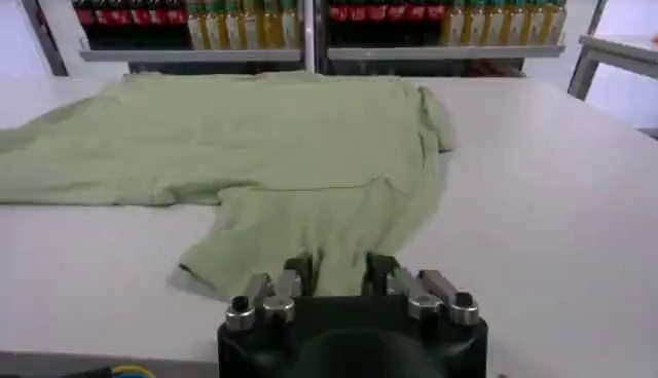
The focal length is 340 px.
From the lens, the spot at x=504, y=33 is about 125.5 centimeters away.
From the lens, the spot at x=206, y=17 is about 125.1 centimeters away.
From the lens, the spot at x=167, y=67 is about 138.7 centimeters away.
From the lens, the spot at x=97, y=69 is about 203.1 centimeters away.
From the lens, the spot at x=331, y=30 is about 126.6 centimeters away.
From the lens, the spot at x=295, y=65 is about 135.5 centimeters away.
